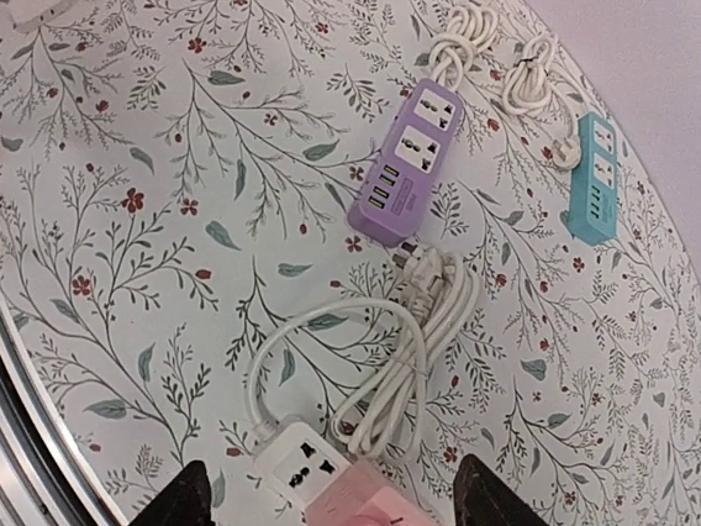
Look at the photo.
how much do we shift the wrist sideways to center the fingers on the blue block at pixel (591, 221)
Answer in mm. -> right: 269 mm
how much do we shift the wrist sideways to center the fingers on the purple power strip at pixel (389, 210)
Answer in mm. -> right: 48 mm
how much do we shift the wrist sideways to center the fingers on the pink adapter cube at pixel (362, 494)
Answer in mm. -> right: 20 mm
how much do we shift the wrist sideways to center the fingers on the white plug at pixel (298, 463)
Answer in mm. -> left: 19 mm
Does the TCP fall short of the pink adapter cube at pixel (362, 494) after 180 mm along its heading? -> no
Along the gripper's pointing direction, how far is the fingertip plane from the white plug at pixel (298, 463) in mm? -> roughly 117 mm
